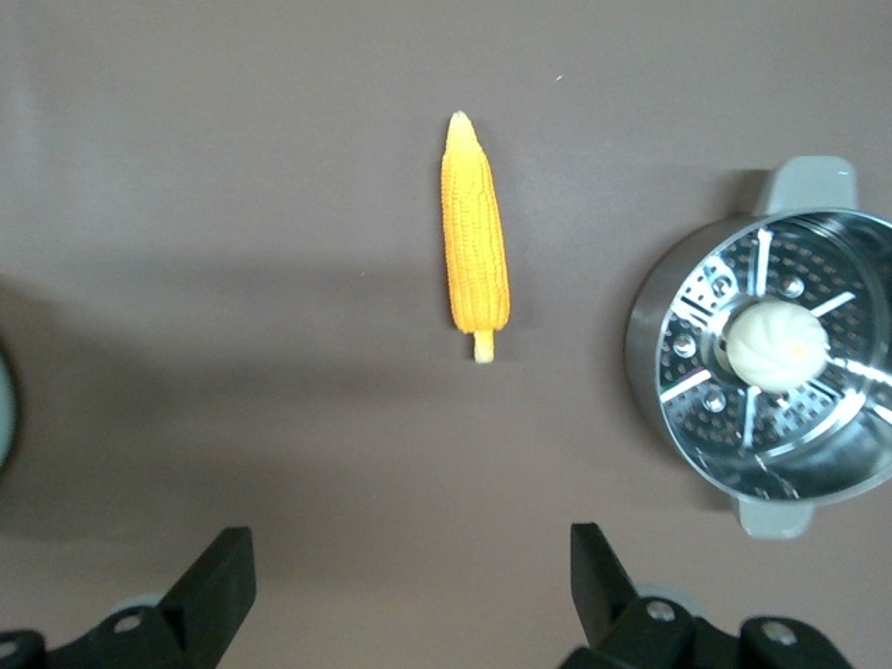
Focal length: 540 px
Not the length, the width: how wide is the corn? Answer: 49 mm
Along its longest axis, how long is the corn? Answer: 209 mm
